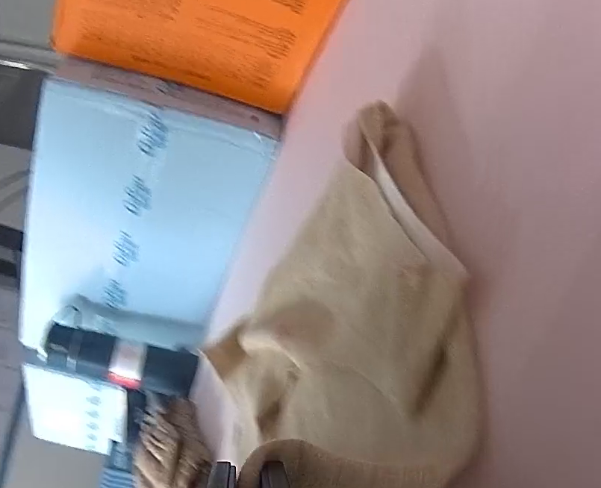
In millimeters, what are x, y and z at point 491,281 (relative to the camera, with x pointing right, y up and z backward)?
(77, -13, -214)

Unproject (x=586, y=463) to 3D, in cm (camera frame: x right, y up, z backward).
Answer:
(8.6, -5.9, -13.8)

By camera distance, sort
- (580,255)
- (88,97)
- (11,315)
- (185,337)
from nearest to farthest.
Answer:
1. (580,255)
2. (88,97)
3. (185,337)
4. (11,315)

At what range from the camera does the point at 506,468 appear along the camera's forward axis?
17.0 cm

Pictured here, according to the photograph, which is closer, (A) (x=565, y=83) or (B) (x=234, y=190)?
(A) (x=565, y=83)

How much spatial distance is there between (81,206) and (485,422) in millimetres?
613

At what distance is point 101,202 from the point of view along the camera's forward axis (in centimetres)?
67.9

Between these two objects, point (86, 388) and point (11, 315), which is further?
point (11, 315)

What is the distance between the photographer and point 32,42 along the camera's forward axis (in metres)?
4.463

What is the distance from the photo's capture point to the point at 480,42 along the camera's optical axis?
10.56 inches

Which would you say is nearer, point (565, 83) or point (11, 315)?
point (565, 83)

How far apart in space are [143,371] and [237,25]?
48.6cm

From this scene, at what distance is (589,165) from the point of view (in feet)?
0.578

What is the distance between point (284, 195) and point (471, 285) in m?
0.367

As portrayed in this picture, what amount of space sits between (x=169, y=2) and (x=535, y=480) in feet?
1.855

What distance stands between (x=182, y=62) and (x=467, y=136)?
17.61 inches

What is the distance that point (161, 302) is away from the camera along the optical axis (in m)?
0.791

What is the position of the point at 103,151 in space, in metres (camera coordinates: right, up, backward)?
(-0.233, 0.117, -0.636)

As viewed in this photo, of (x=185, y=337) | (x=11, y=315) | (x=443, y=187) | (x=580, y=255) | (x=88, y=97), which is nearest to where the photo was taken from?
(x=580, y=255)

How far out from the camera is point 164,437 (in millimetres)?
606

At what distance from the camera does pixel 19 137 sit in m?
3.884

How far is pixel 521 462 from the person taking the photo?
0.165m

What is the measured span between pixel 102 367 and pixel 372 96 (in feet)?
1.809
